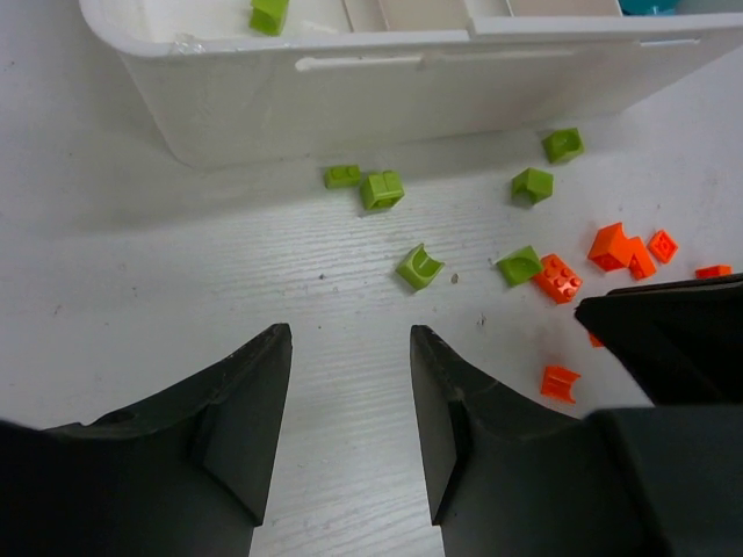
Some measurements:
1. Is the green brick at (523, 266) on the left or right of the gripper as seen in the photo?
Right
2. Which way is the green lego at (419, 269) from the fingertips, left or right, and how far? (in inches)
1.1 inches to the right
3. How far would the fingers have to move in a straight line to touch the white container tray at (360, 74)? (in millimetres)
Approximately 91 millimetres
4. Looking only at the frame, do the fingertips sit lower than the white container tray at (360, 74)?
Yes
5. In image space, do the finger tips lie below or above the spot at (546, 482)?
Above
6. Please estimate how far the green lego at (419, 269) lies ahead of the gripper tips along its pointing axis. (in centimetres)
Approximately 6.5 centimetres
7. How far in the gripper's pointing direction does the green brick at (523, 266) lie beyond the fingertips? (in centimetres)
Approximately 7.9 centimetres
